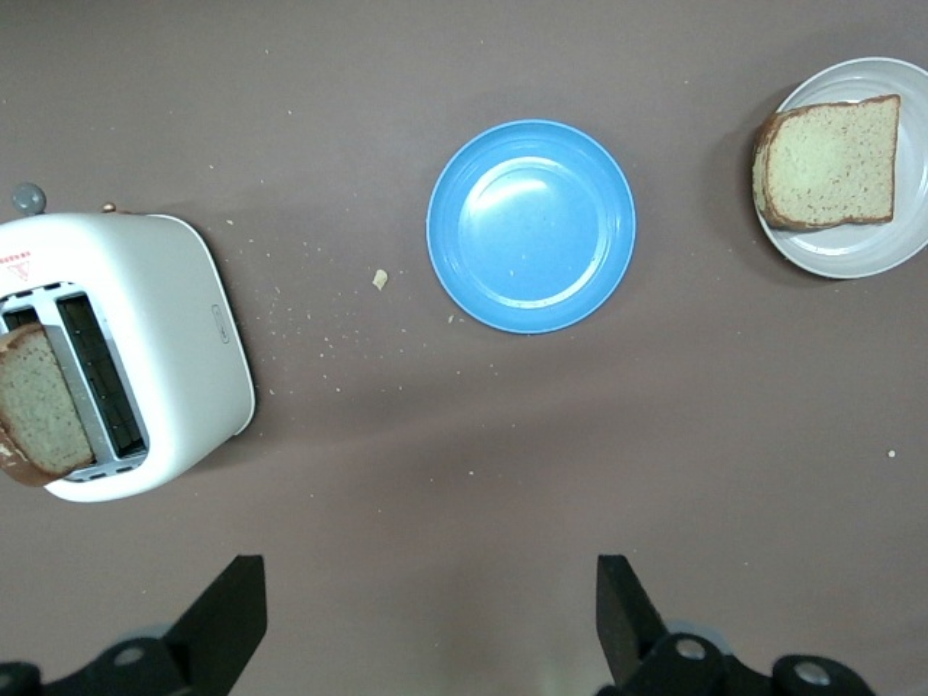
Which of these is closer to the viewer: the toaster or the blue plate?
The toaster.
Work out how far the bread slice located at (822, 155) is from the camera's viewpoint.
Around 20.1 inches.
Hey, how wide's the blue plate?
Around 7.8 inches.
